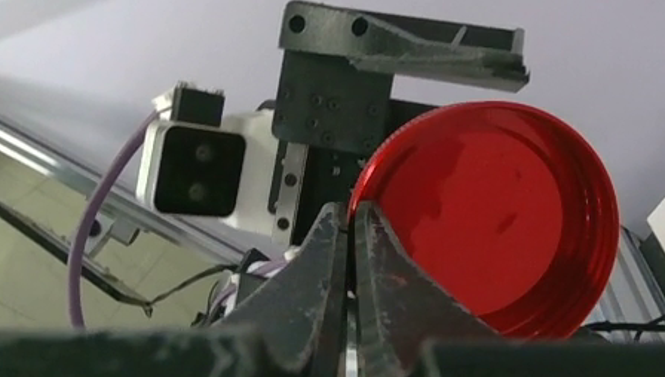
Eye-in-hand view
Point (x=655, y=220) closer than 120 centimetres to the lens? yes
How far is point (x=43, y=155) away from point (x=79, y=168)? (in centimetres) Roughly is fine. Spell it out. five centimetres
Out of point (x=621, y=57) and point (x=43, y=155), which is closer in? point (x=621, y=57)
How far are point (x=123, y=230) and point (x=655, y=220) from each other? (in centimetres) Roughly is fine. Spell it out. sixty-five centimetres
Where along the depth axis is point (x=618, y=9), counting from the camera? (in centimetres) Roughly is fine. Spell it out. sixty-seven centimetres
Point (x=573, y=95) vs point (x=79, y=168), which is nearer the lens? point (x=573, y=95)
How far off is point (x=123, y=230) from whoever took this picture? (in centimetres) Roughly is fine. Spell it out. eighty-seven centimetres
